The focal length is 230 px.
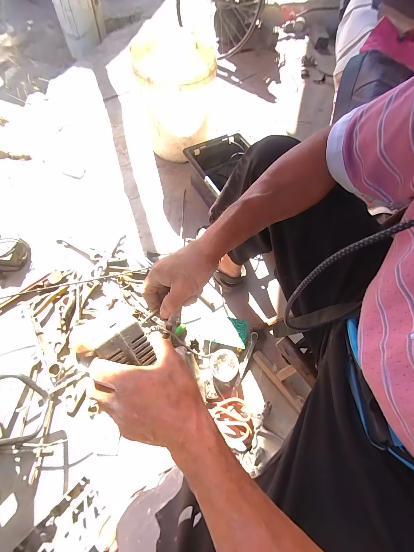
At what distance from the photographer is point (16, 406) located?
0.650m

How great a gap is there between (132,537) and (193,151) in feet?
3.550

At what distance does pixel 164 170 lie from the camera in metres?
1.059

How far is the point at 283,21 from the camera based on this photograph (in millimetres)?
1845

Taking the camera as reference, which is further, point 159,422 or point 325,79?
point 325,79

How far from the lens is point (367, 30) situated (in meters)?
1.104

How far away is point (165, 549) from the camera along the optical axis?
1.255ft

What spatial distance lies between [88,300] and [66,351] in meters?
0.165

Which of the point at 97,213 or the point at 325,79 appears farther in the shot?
the point at 325,79

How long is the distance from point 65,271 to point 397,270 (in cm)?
90.0

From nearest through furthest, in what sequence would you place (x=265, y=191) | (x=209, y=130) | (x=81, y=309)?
(x=265, y=191), (x=81, y=309), (x=209, y=130)

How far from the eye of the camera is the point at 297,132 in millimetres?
1260

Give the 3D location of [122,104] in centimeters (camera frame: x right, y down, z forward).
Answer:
(-44.5, -90.2, 121.9)

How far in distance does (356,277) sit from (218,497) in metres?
0.343

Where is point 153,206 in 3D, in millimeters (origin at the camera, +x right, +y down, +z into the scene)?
(-220, -282, 948)

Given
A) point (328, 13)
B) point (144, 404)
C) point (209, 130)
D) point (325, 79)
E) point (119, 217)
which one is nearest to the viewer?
point (144, 404)

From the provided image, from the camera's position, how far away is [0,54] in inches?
66.56

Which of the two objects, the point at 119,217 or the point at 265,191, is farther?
the point at 119,217

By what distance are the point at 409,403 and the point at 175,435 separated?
0.222m

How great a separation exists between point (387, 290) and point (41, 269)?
0.981 m

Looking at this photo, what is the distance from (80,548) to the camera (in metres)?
0.553

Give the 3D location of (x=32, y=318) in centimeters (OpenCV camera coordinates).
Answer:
(-56.1, 13.7, 74.9)

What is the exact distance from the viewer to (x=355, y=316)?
0.341m
